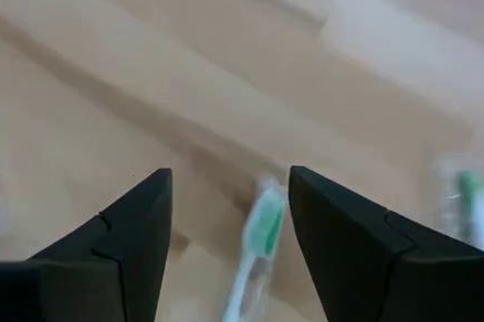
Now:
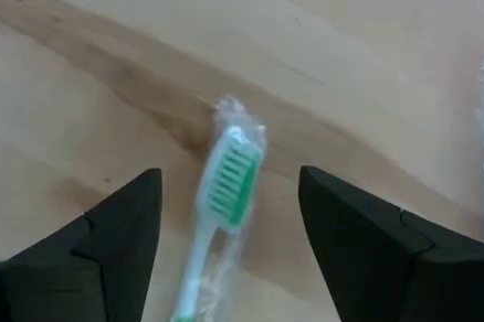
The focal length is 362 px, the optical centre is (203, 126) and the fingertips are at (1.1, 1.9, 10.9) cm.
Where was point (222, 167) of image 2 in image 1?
[259, 214]
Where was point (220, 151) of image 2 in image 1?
[259, 205]
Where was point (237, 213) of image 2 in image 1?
[268, 245]
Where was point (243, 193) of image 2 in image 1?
[273, 233]
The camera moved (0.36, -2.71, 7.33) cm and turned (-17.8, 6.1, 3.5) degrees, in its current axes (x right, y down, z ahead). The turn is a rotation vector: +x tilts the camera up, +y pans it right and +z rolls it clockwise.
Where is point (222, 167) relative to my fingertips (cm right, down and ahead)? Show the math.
In image 1: (259, 214)
Lens distortion: small
Without the rotation = (259, 214) rotated by (17.8, -6.1, -3.5) degrees = (221, 97)
Shift in y = 97 − 167 = -70 px
Pixels from centre = 97 − 126 = -29 px
Depth = (focal length × move down − pixels from centre × move ahead) / shift = (362 × (-2.71) − (-29) × 7.33) / (-70) = (-981.02 − (-212.57)) / (-70) = -768.45 / (-70) = 11.0 cm
Right of the camera = (x − centre x) × depth / focal length = (222 − 203) × 11.0 / 362 = 0.6 cm
Down from the camera = (y − centre y) × depth / focal length = (167 − 126) × 11.0 / 362 = 1.2 cm
From the fingertips = (right, down, depth) − fingertips = (0.6, 1.2, 11.0) − (1.1, 1.9, 10.9) = (-0.5, -0.7, 0.1) cm
Between the fingers? yes
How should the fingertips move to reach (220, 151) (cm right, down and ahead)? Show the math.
In image 1: (259, 205)
Lens distortion: small
Without the rotation = (259, 205) rotated by (17.8, -6.1, -3.5) degrees = (220, 89)
Shift in y = 89 − 151 = -62 px
Pixels from centre = 89 − 126 = -37 px
Depth = (focal length × move down − pixels from centre × move ahead) / shift = (362 × (-2.71) − (-37) × 7.33) / (-62) = (-981.02 − (-271.21)) / (-62) = -709.81 / (-62) = 11.4 cm
Right of the camera = (x − centre x) × depth / focal length = (220 − 203) × 11.4 / 362 = 0.5 cm
Down from the camera = (y − centre y) × depth / focal length = (151 − 126) × 11.4 / 362 = 0.8 cm
From the fingertips = (right, down, depth) − fingertips = (0.5, 0.8, 11.4) − (1.1, 1.9, 10.9) = (-0.6, -1.1, 0.5) cm
Between the fingers? maybe
